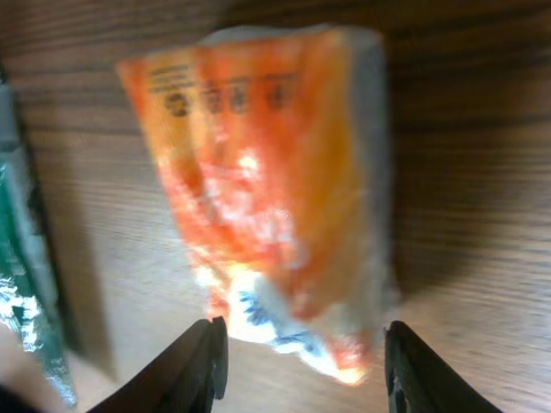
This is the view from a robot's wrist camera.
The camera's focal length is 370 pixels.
Say the depth of the spot at (x=254, y=366). Give it in millimeters. Number only. -> 152
Compare the depth of the spot at (x=98, y=270) and the spot at (x=509, y=127). Which is farther? -> spot at (x=98, y=270)
Tell me the distance between the camera and the spot at (x=270, y=302). Give it in millimeters. Number only. -> 89
Checking: how far is the spot at (x=268, y=173) from my camera right now, in millimeters? Number only. -> 76
How far is it from the spot at (x=98, y=270) over to the spot at (x=509, y=127), in millimeters? Number only. -> 180
Tell me if the spot at (x=136, y=277) is nearer to the camera than 370 millimetres. Return a boolean. -> True
Is the spot at (x=253, y=243) in excess of 200 millimetres from the lens? Return a boolean. -> False
Could you work out the distance between the spot at (x=253, y=243) and the spot at (x=136, y=277), in millimeters? Number only. -> 103
